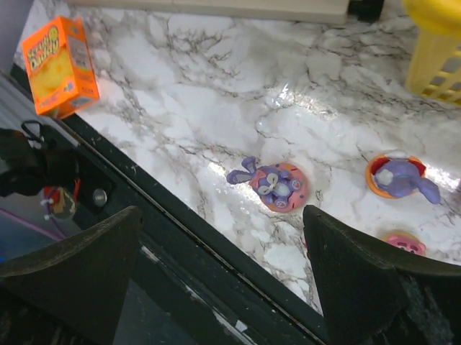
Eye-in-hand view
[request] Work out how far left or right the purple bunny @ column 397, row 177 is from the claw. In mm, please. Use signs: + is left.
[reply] -152
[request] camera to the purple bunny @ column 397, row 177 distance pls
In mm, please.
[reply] 247
